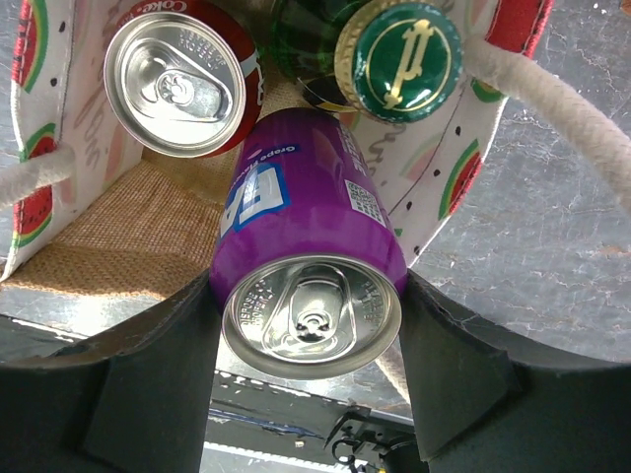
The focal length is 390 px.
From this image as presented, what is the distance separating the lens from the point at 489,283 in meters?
0.360

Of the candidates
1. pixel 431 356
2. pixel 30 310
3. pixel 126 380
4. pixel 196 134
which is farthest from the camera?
pixel 30 310

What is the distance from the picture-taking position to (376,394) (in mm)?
429

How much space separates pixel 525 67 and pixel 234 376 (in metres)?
0.375

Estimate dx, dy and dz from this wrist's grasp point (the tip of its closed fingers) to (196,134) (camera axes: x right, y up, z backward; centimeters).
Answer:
(-4.7, 5.9, -0.9)

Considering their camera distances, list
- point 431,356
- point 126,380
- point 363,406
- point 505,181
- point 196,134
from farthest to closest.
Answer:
1. point 363,406
2. point 505,181
3. point 196,134
4. point 431,356
5. point 126,380

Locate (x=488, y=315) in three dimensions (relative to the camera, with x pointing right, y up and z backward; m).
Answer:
(0.172, -0.077, -0.380)

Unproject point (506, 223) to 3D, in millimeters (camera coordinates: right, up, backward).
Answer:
(164, 12, -328)

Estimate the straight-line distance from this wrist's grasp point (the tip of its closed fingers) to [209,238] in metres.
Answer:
0.071

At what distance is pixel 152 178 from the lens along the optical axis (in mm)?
242

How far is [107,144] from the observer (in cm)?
20.3

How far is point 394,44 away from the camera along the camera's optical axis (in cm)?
8.2

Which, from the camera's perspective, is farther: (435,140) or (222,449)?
(222,449)

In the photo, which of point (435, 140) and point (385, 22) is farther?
point (435, 140)

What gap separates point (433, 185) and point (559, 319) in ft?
1.041

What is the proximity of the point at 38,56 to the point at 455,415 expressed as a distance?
0.153 m

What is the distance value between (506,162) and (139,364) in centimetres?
30.4

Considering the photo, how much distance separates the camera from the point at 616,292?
0.377 metres

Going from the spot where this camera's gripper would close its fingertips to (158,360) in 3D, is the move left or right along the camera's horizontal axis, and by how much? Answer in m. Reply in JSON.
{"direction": "left", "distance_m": 0.031}

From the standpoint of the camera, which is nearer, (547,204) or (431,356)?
(431,356)

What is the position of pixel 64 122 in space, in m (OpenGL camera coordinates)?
(-0.095, 0.043, -0.144)

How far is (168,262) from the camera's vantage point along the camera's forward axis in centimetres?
16.9

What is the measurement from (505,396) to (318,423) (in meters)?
0.423

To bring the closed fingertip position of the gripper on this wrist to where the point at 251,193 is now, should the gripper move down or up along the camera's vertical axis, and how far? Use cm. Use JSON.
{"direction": "up", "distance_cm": 3.1}

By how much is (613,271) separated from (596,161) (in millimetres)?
342

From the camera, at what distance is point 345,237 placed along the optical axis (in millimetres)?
107

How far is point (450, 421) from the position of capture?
90 millimetres
